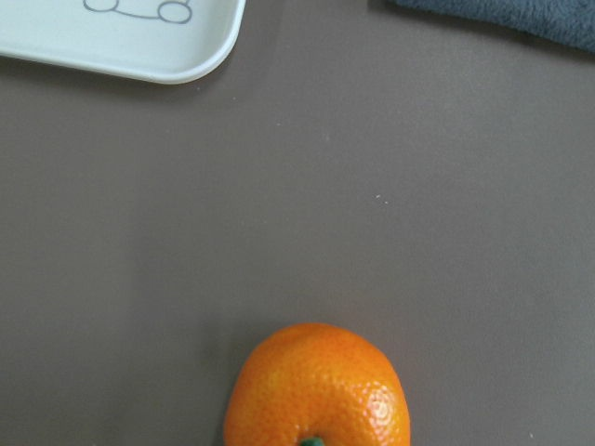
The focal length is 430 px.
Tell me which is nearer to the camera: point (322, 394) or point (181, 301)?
point (322, 394)

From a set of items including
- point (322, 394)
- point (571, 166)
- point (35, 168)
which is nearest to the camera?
point (322, 394)

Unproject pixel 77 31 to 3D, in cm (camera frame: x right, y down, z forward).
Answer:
(-11.8, -10.2, 22.9)

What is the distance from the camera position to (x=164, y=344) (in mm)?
209

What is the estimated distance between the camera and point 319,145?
0.703 ft

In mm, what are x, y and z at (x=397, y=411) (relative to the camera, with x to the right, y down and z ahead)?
(36, 69, 156)

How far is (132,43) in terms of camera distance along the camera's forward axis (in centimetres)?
22.6

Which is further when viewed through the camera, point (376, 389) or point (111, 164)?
point (111, 164)

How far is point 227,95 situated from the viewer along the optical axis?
22.1cm

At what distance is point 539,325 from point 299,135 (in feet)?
0.47

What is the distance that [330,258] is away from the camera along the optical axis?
0.21 meters

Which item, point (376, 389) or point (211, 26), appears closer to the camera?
point (376, 389)

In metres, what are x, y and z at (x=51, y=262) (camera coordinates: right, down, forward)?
(-0.126, 0.021, 0.218)

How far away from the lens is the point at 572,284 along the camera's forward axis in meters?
0.20

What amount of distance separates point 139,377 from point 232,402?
0.224 ft

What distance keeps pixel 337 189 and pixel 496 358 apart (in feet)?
0.35

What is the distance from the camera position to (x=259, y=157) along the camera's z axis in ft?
0.71

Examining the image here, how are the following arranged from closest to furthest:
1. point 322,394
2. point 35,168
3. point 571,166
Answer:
point 322,394 → point 571,166 → point 35,168

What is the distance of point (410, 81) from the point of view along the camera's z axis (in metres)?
0.21

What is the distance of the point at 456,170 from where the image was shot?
208 mm

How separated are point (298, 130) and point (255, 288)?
8.1 cm

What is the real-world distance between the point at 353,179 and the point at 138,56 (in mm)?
130

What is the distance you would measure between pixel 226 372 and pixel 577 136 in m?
0.20
